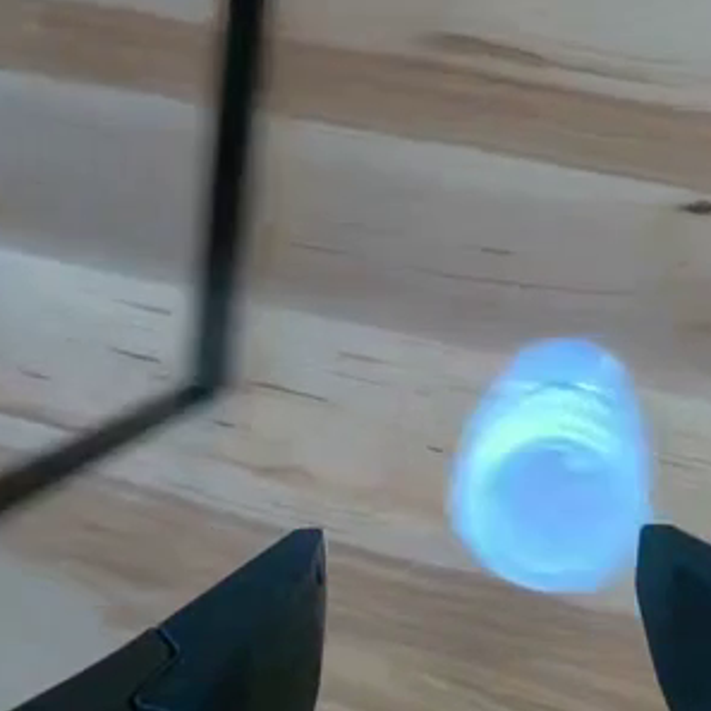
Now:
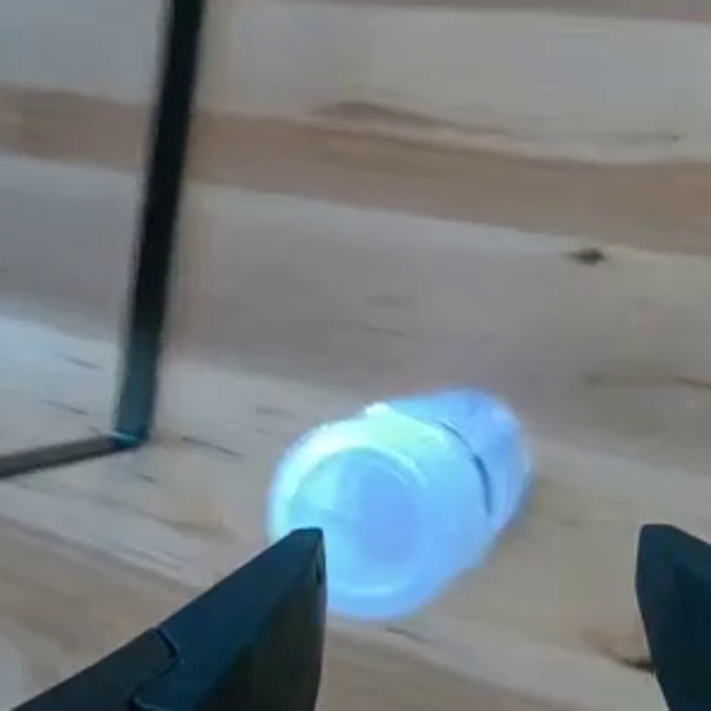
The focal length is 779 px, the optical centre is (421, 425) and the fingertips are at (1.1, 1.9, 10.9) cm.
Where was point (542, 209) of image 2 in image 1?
[655, 158]
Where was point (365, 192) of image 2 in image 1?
[465, 133]
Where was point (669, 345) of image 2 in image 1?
out of view
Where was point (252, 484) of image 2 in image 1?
[341, 429]
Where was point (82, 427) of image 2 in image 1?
[147, 373]
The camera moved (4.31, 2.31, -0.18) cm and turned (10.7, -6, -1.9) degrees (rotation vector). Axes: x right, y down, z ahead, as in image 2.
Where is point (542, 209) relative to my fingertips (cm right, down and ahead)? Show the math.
Same point in image 1: (655, 158)
Lens distortion: small
With the camera's turn undone = (655, 158) rotated by (-10.7, 6, 1.9) degrees = (741, 315)
Parallax in x = 741 - 542 = 199 px
Pixels from centre = 741 - 421 = 320 px
Depth = (focal length · move right - pixels from centre · move ahead) / parallax = (779 · 4.31 - 320 · (-0.18)) / 199 = (3357.49 - (-57.6)) / 199 = 3415.09 / 199 = 17.2 cm
Right of the camera = (x - centre x) · depth / focal length = (542 - 421) · 17.2 / 779 = 2.7 cm
Down from the camera = (y - centre y) · depth / focal length = (209 - 425) · 17.2 / 779 = -4.8 cm
From the fingertips = (right, down, depth) - fingertips = (2.7, -4.8, 17.2) - (1.1, 1.9, 10.9) = (1.6, -6.7, 6.3) cm
Between the fingers? no
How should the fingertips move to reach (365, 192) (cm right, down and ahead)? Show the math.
Same point in image 1: (465, 133)
Lens distortion: small
With the camera's turn undone = (465, 133) rotated by (-10.7, 6, 1.9) degrees = (551, 290)
Parallax in x = 551 - 365 = 186 px
Pixels from centre = 551 - 421 = 130 px
Depth = (focal length · move right - pixels from centre · move ahead) / parallax = (779 · 4.31 - 130 · (-0.18)) / 186 = (3357.49 - (-23.4)) / 186 = 3380.89 / 186 = 18.2 cm
Right of the camera = (x - centre x) · depth / focal length = (365 - 421) · 18.2 / 779 = -1.3 cm
Down from the camera = (y - centre y) · depth / focal length = (192 - 425) · 18.2 / 779 = -5.4 cm
From the fingertips = (right, down, depth) - fingertips = (-1.3, -5.4, 18.2) - (1.1, 1.9, 10.9) = (-2.4, -7.3, 7.3) cm
Between the fingers? no
